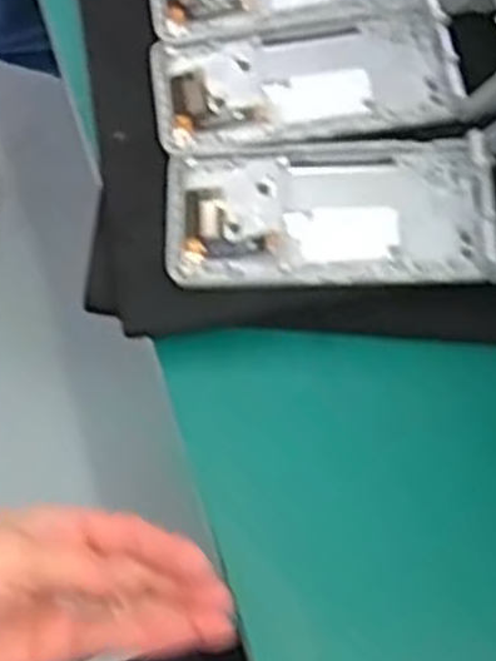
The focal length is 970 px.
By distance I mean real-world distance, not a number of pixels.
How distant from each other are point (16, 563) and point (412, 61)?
339 millimetres

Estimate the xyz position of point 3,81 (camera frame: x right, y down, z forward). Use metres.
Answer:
(-0.341, -0.346, 1.322)

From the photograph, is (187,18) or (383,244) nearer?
(383,244)

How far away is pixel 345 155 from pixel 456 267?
0.288 ft

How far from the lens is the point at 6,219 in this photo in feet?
4.739

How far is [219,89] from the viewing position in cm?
54.1

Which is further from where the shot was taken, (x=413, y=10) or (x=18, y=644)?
(x=413, y=10)

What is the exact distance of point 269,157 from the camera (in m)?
0.524

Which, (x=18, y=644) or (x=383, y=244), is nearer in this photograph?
(x=18, y=644)

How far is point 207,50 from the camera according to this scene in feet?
1.818

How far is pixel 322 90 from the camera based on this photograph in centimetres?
53.7

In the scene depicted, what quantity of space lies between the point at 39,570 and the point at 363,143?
0.904 feet

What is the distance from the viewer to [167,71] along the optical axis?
0.551 m

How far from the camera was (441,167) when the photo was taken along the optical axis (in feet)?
1.686

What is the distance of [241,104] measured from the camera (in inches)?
21.23

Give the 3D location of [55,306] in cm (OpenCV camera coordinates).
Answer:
(-30.5, -3.9, 152.2)

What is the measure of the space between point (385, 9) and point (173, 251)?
0.191 meters

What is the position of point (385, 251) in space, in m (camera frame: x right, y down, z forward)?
(0.071, -0.041, 0.501)

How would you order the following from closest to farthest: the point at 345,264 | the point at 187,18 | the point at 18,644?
the point at 18,644 < the point at 345,264 < the point at 187,18

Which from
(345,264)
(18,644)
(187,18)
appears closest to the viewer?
(18,644)

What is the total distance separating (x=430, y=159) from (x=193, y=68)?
146mm

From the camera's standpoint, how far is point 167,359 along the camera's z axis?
0.521 meters

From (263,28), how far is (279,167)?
0.303 ft
